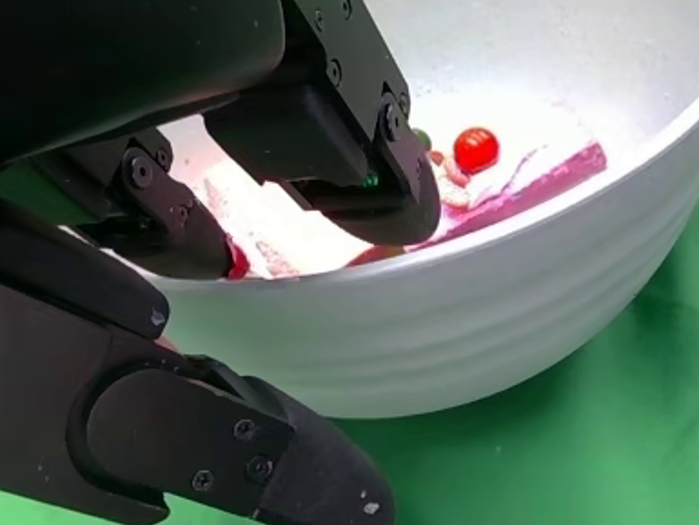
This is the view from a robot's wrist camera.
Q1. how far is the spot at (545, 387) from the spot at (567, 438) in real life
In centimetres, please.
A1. 1.9cm

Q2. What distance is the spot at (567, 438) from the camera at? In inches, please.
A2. 8.1in

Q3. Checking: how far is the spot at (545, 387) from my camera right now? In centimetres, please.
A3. 22.1cm

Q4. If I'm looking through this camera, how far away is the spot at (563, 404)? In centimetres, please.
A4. 21.5cm

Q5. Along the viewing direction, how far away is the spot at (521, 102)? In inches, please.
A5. 11.0in

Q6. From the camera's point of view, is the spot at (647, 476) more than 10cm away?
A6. yes

